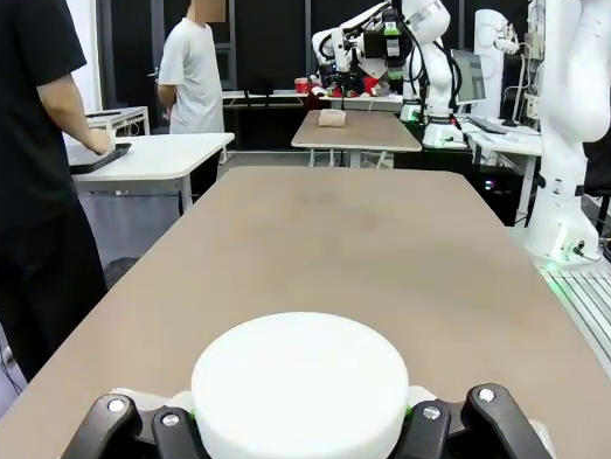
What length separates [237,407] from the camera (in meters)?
0.089

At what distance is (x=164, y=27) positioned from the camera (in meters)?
4.490

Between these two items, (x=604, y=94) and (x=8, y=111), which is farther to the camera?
(x=8, y=111)

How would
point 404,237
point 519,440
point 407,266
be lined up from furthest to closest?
point 404,237 → point 407,266 → point 519,440

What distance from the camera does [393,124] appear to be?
7.982 feet

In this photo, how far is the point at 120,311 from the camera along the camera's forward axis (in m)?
0.467

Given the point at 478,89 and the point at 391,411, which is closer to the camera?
the point at 391,411

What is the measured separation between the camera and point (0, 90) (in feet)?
2.352

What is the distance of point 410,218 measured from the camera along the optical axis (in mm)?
740

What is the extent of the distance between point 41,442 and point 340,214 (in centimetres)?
59.7

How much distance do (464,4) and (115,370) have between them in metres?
4.890

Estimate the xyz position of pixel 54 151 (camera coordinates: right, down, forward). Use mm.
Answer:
(-598, -192, 876)

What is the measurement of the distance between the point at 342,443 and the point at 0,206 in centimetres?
103.9

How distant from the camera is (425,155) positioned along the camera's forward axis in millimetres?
1944

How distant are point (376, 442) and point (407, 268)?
0.506 m

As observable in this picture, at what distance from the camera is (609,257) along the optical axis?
2.765 ft

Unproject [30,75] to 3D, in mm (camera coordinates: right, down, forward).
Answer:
(-604, -346, 753)

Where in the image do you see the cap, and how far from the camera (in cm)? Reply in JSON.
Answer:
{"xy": [298, 395], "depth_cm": 9.0}
